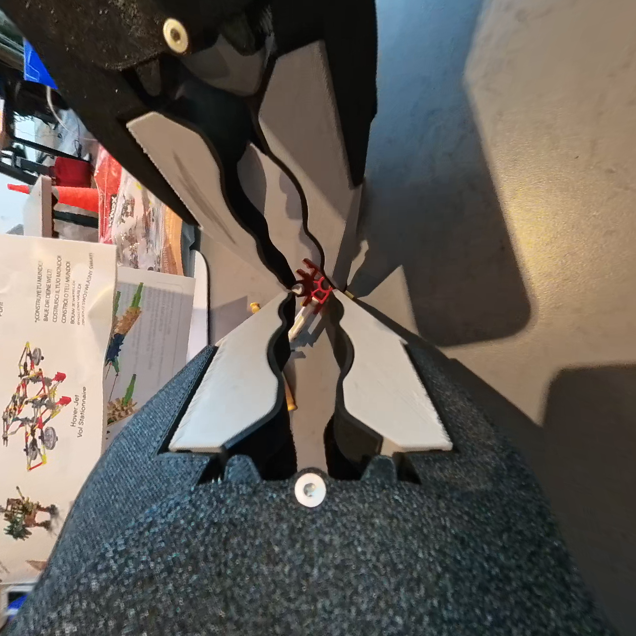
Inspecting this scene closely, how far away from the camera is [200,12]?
64mm

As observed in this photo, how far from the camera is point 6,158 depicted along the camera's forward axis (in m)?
3.531

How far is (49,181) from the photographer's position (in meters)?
1.219

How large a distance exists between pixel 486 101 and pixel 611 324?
0.105 m

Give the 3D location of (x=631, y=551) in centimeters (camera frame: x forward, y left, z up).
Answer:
(9.4, -10.9, -8.1)

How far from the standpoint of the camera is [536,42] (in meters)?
0.109

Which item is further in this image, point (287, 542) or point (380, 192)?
point (380, 192)

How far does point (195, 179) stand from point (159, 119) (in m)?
0.019

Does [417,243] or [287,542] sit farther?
[417,243]

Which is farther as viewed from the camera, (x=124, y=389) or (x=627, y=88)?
(x=124, y=389)

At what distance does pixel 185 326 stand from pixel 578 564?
227mm

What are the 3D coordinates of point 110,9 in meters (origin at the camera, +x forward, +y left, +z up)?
(0.065, 0.050, 0.074)

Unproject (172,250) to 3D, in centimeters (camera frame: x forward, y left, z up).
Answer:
(26.8, 14.5, 6.8)

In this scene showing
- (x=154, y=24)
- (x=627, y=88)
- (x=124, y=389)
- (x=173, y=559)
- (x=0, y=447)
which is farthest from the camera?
(x=124, y=389)

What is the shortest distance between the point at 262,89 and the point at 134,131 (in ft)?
0.153

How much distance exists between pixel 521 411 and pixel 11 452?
0.218 meters

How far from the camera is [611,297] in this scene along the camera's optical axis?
0.097 metres

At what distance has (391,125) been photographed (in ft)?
0.480

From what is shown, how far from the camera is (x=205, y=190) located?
10.4cm

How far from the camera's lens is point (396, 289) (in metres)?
0.146

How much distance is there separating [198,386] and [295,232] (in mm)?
141

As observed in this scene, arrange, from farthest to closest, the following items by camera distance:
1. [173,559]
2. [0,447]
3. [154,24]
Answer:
[0,447], [154,24], [173,559]

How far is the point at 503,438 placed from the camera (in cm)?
6.4
